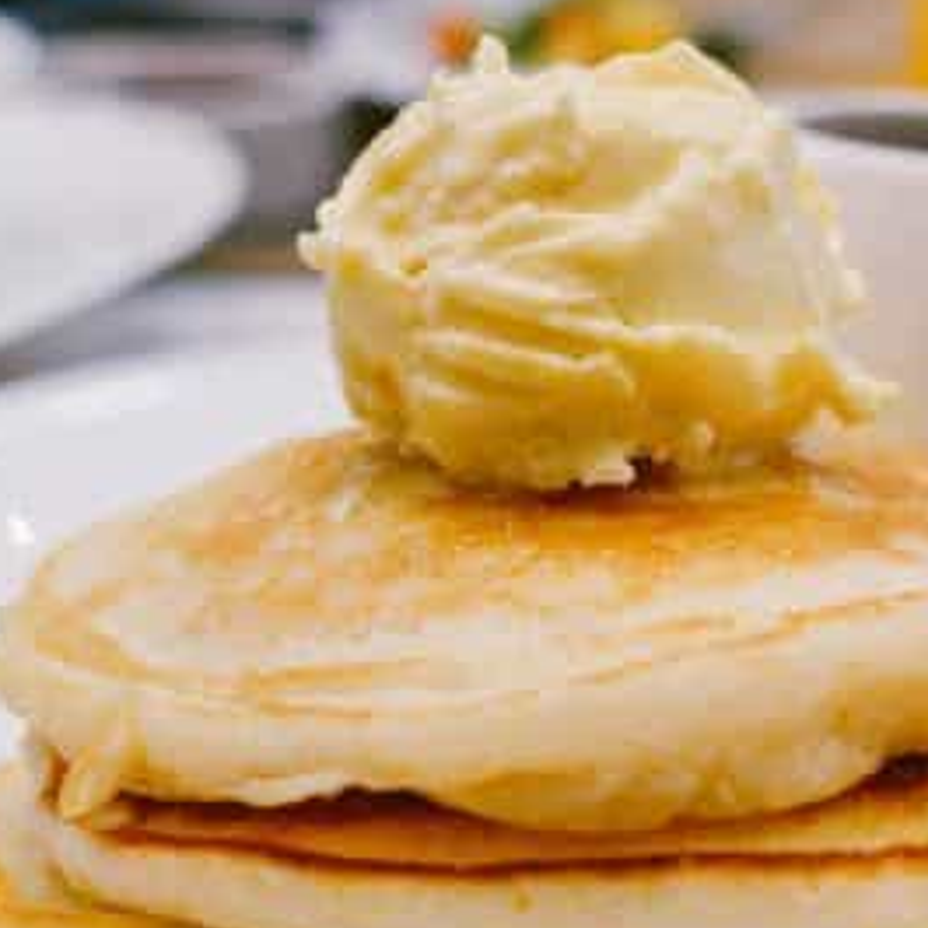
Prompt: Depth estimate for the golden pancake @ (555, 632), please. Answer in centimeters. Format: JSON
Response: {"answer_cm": 36.6}

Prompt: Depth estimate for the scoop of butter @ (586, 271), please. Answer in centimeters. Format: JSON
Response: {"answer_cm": 39.1}

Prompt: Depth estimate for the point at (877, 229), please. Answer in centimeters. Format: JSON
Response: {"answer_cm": 47.2}

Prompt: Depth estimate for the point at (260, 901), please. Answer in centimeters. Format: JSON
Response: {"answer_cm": 35.7}

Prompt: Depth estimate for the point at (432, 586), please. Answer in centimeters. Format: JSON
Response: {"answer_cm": 37.5}

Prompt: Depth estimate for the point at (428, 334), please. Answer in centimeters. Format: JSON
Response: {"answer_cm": 39.1}

